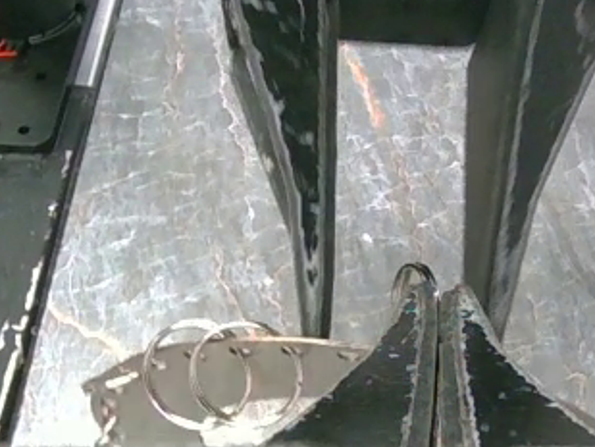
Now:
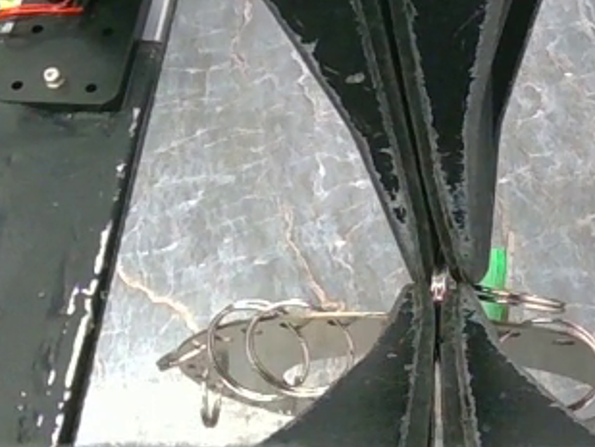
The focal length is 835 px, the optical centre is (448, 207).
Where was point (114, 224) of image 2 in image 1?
[45, 262]
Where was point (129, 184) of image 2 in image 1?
[61, 223]
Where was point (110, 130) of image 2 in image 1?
[42, 170]
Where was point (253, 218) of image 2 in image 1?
[184, 257]
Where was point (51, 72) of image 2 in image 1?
out of view
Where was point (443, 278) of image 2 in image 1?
moved
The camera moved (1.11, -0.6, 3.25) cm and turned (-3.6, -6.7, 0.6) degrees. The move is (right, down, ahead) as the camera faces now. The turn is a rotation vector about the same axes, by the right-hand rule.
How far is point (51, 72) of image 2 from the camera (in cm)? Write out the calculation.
In image 1: out of view, so can't triangulate
Depth by eye ≈ 44.6 cm
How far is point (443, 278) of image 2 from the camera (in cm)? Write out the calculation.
In image 1: it moved, so can't triangulate
Depth by eye ≈ 14.3 cm
